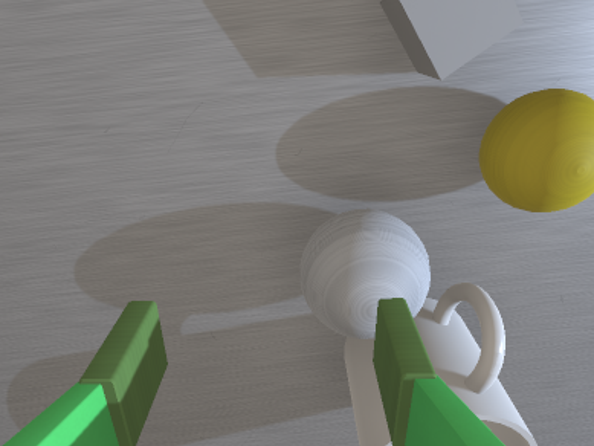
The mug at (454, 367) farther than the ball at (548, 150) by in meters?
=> 0.034 m
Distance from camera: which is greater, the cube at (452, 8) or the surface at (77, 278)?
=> The surface at (77, 278)
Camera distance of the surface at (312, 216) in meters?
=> 0.240 m
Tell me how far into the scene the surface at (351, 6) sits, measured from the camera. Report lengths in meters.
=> 0.198 m
